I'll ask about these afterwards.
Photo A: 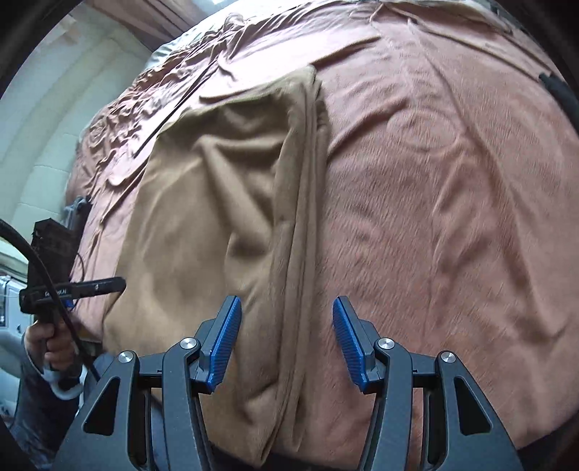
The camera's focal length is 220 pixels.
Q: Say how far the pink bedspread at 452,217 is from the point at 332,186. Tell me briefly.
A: 8.2cm or so.
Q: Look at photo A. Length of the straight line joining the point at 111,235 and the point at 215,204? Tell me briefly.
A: Approximately 29.3cm.
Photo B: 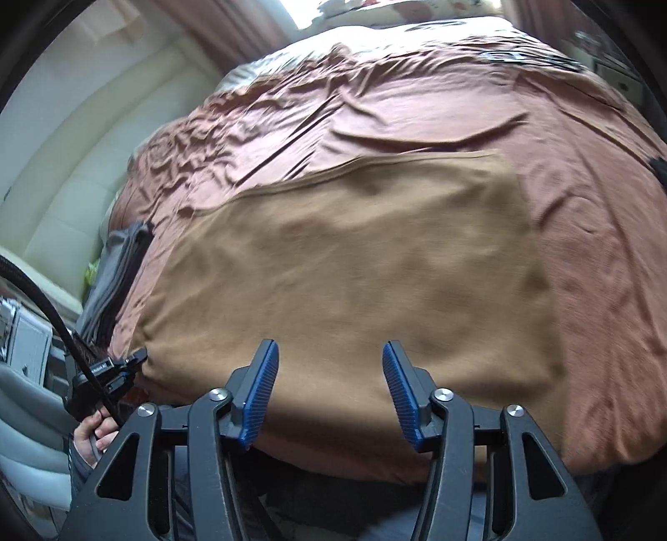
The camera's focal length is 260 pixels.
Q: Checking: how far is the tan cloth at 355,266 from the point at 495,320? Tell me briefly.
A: They're about 12.5cm apart.
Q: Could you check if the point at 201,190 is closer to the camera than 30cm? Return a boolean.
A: false
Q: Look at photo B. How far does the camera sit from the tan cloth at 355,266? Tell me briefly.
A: Estimated at 22.9cm.
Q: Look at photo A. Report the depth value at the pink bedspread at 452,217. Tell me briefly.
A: Estimated at 11.0cm.
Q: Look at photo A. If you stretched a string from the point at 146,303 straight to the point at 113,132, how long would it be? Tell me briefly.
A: approx 78.9cm
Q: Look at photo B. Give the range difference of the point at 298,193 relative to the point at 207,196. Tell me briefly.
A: Something like -14.7cm.
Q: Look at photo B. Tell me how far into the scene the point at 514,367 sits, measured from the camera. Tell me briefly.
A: The camera is 13.5cm from the point at 514,367.
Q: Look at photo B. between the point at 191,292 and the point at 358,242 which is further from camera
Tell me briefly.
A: The point at 191,292 is deeper.
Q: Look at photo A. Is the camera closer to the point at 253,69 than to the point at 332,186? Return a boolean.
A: false
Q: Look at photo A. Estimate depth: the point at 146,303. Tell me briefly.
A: Its depth is about 16.9cm.
